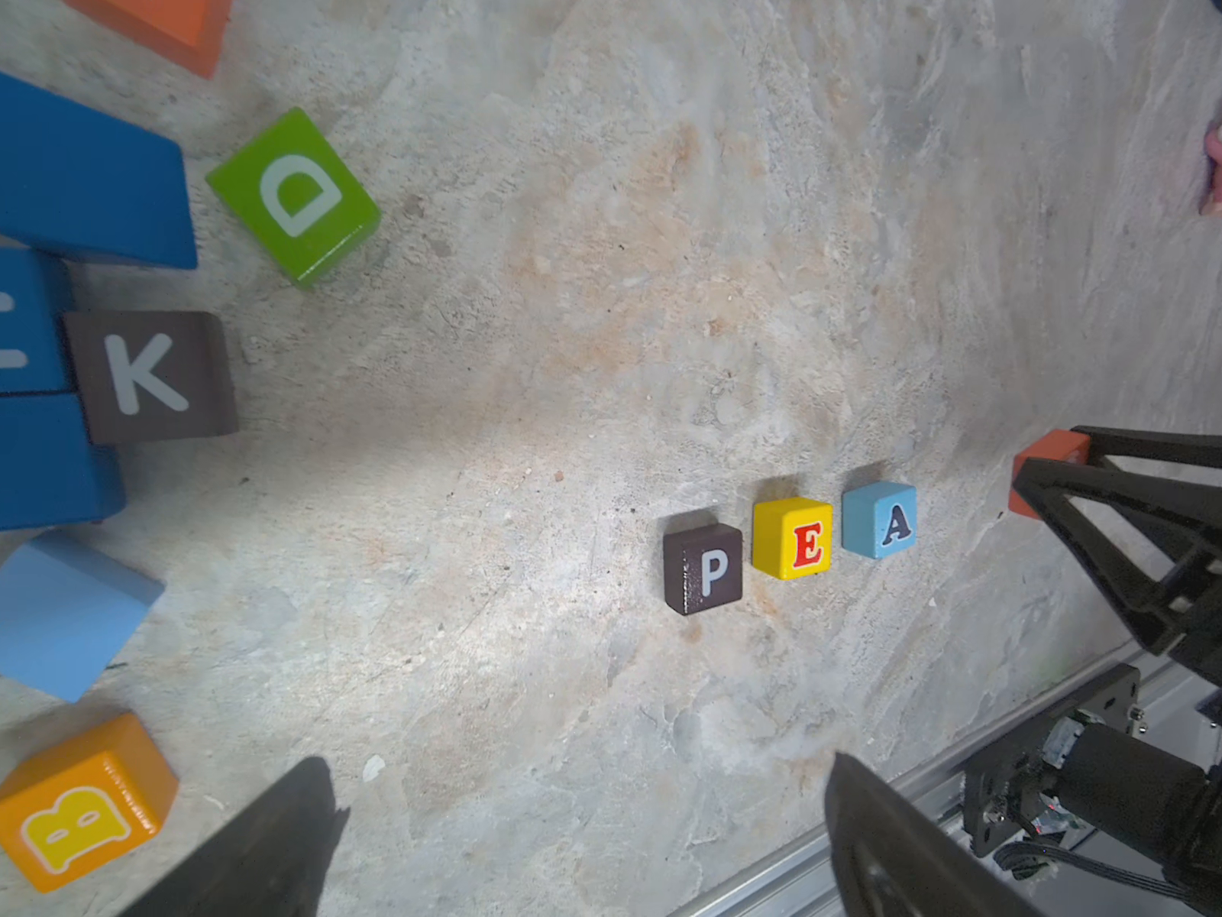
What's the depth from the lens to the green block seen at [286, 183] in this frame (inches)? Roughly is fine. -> 5
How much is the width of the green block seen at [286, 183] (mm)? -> 28
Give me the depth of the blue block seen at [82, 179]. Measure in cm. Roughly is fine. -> 11
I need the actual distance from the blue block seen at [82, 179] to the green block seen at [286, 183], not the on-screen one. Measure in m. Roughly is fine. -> 0.04
